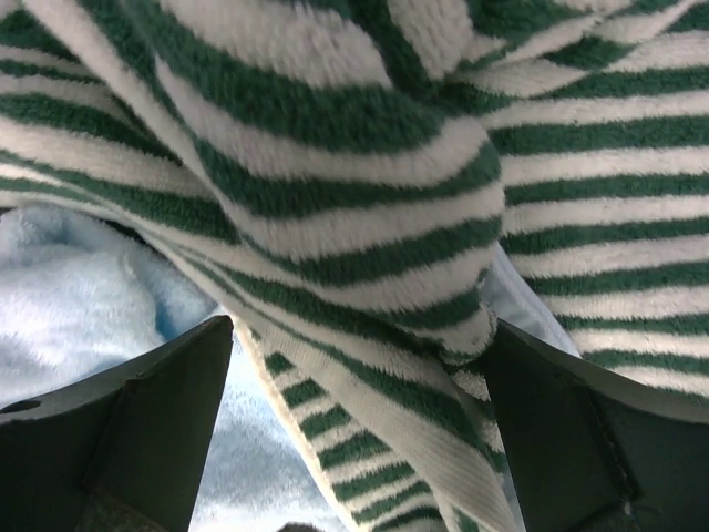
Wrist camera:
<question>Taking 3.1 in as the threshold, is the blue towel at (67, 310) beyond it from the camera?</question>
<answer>Yes</answer>
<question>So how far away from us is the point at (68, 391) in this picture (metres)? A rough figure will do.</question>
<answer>It's roughly 0.08 m from the lens.</answer>
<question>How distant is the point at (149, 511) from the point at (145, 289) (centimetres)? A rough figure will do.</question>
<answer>Just about 8 cm.</answer>
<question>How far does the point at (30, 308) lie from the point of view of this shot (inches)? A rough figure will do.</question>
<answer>5 in from the camera.</answer>
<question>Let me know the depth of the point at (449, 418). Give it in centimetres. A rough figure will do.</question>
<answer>Its depth is about 13 cm.</answer>
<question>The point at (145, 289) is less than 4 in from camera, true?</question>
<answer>No</answer>
